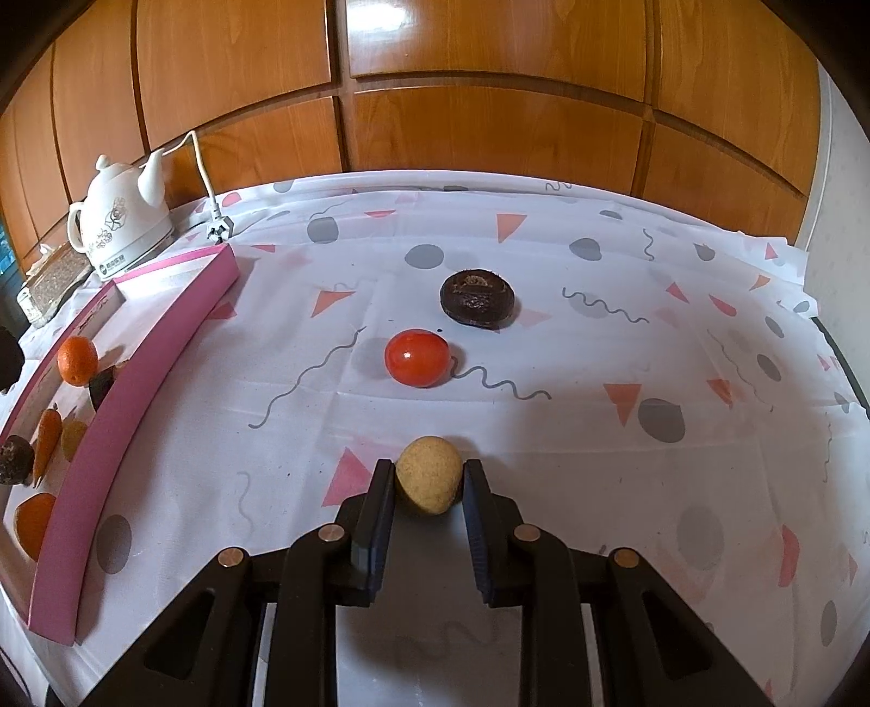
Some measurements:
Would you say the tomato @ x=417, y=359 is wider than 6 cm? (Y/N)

N

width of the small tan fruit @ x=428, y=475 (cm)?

around 2.5 cm

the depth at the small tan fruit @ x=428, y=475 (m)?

around 0.108 m

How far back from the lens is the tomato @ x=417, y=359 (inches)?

around 5.8 in

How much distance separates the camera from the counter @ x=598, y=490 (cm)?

around 11.8 cm

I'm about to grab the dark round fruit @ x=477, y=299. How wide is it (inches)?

around 1.7 in

